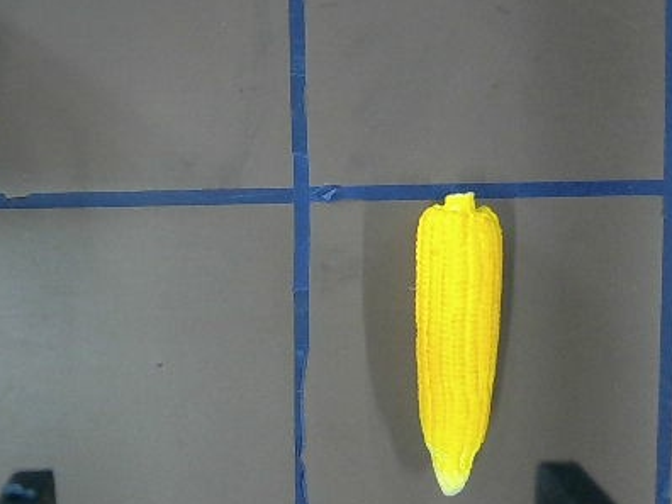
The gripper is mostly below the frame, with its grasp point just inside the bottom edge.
(1) Is the corn near x=457, y=336 located on the left relative to the gripper in this image?
Solution: No
(2) What distance along the pointing axis separates the jaws from the corn near x=457, y=336?
Solution: 30.1 cm
